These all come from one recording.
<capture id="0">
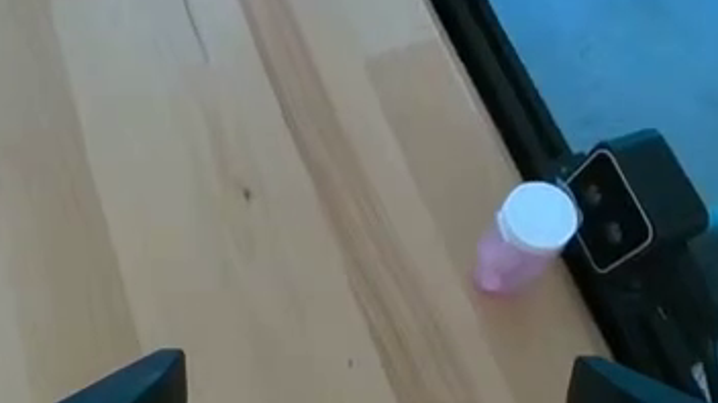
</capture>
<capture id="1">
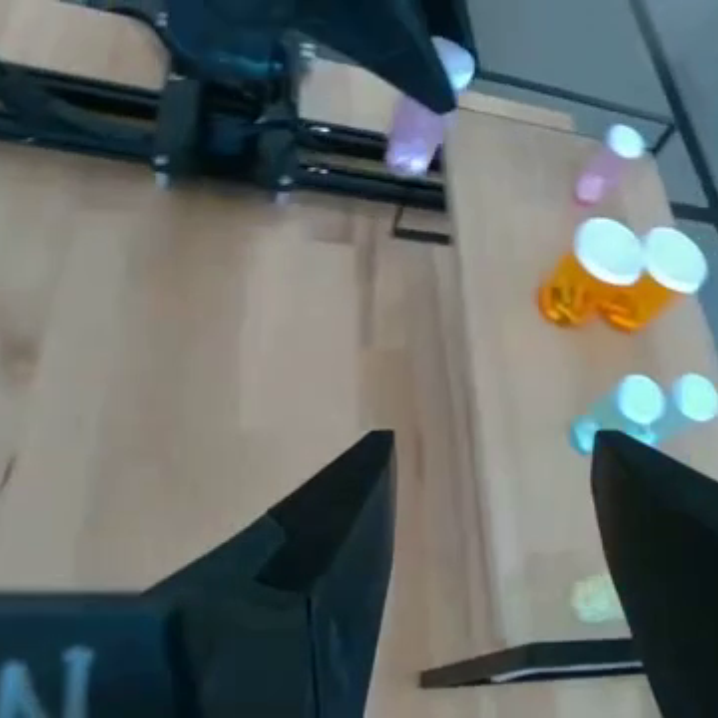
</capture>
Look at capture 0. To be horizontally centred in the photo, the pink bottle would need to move left.
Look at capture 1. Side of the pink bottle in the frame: right.
